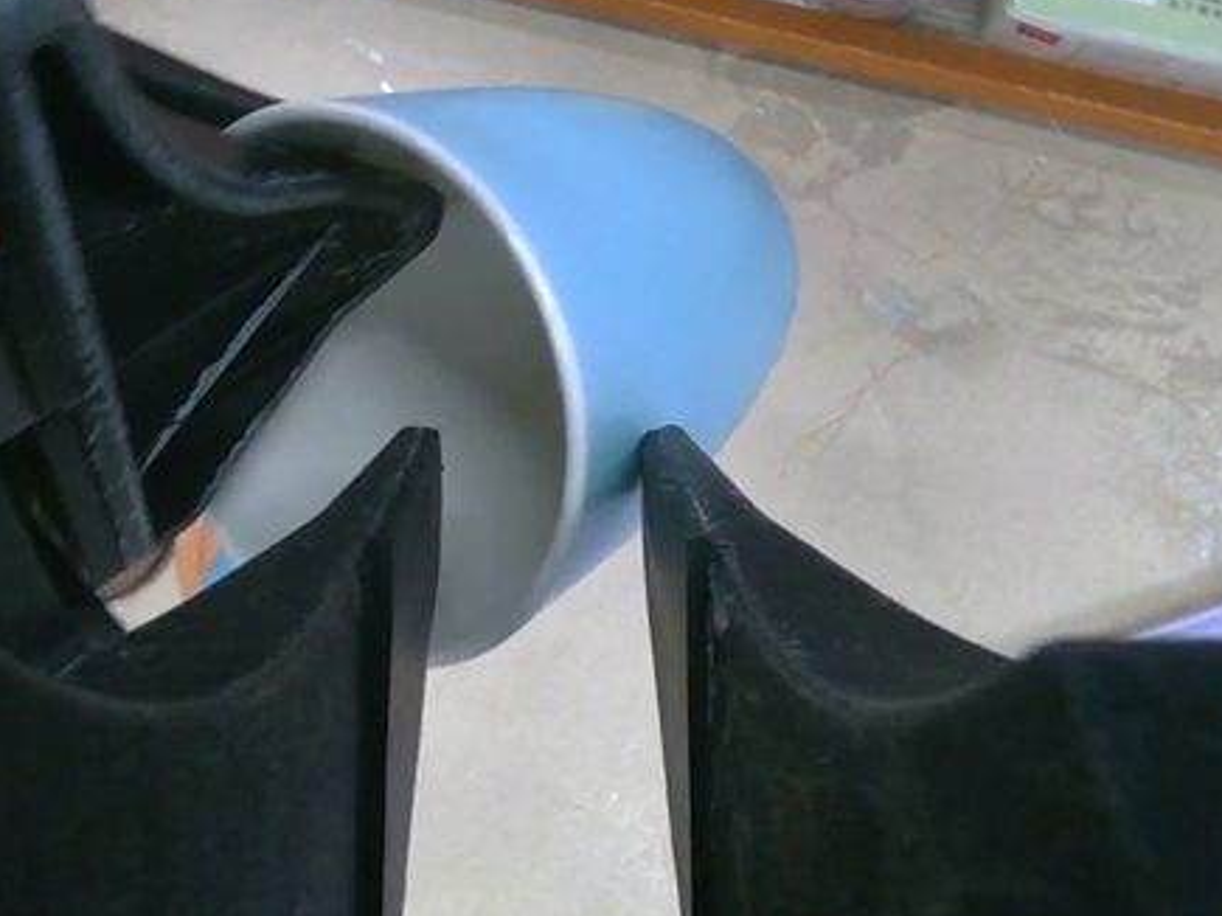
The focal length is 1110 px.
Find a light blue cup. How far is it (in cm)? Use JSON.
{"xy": [602, 290], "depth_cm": 14.1}
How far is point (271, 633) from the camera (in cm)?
8.1
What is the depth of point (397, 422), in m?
0.199
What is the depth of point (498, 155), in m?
0.144
